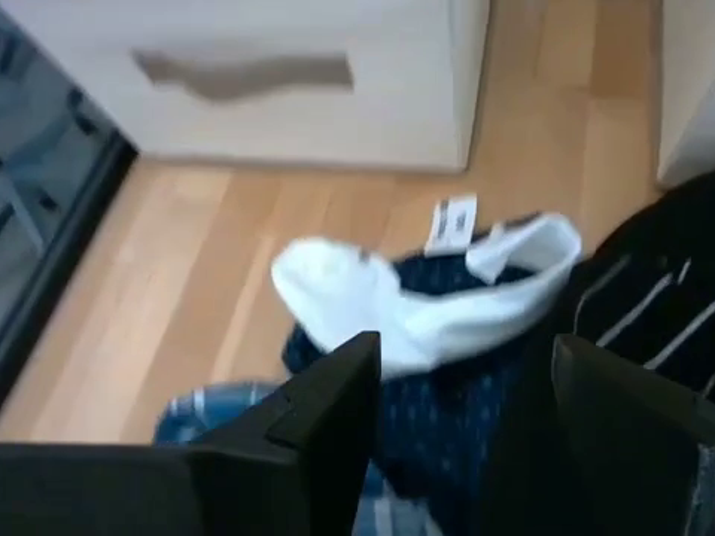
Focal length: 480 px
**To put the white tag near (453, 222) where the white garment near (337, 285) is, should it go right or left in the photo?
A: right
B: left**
B

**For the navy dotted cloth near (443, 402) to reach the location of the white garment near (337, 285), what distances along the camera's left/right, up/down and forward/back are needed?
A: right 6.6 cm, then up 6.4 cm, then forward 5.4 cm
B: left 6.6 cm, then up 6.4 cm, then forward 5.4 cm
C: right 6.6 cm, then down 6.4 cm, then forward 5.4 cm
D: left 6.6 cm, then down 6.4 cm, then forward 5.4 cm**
B

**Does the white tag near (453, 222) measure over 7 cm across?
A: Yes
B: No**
B

